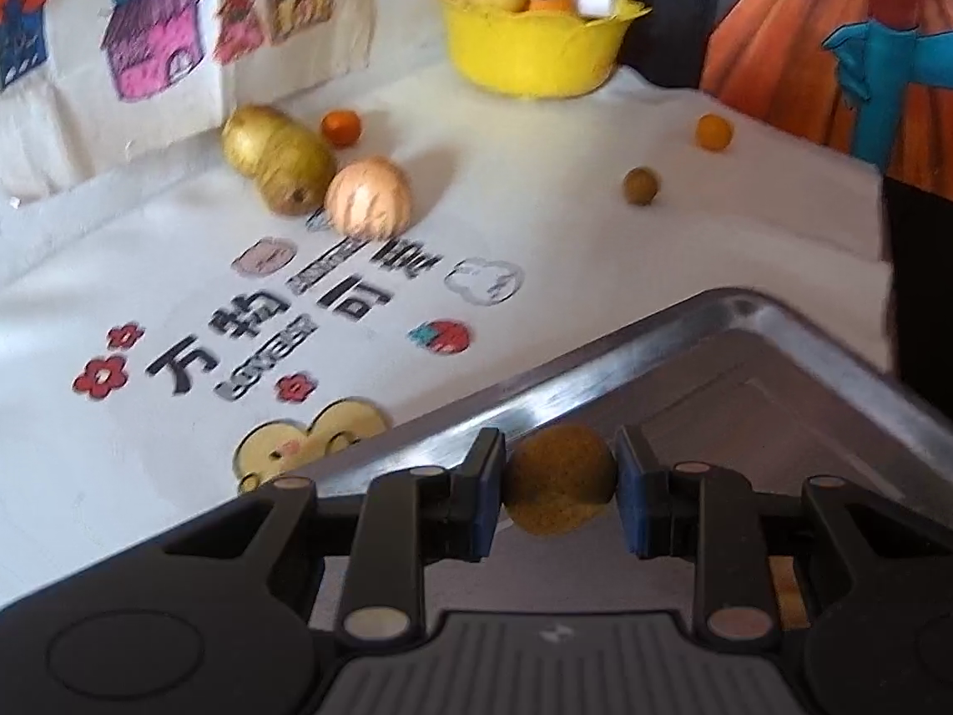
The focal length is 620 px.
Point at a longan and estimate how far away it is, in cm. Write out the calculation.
Pixel: (560, 479)
Opposite edges: (559, 426), (559, 534)
Size in the image = 534 - 426 = 108 px
True size ~ 2.5 cm
Distance from the camera = focal length * true size / size in the image = 620 * 2.5 / 108 = 14.4 cm
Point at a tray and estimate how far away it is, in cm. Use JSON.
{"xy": [728, 324], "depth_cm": 32.9}
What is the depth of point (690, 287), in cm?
36.6
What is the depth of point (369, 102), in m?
0.53
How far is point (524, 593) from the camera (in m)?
0.20
